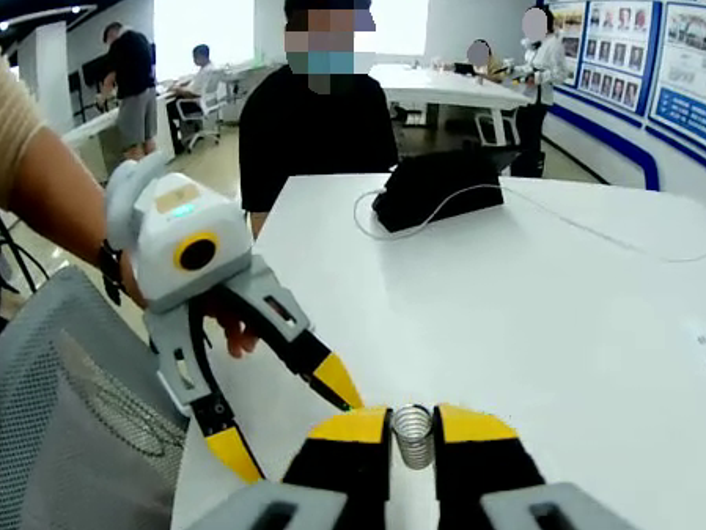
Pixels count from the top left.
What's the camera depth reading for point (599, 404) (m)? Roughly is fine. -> 0.2 m.
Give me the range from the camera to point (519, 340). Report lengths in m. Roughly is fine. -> 0.3 m.
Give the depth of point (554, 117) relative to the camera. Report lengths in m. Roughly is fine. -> 3.1 m.
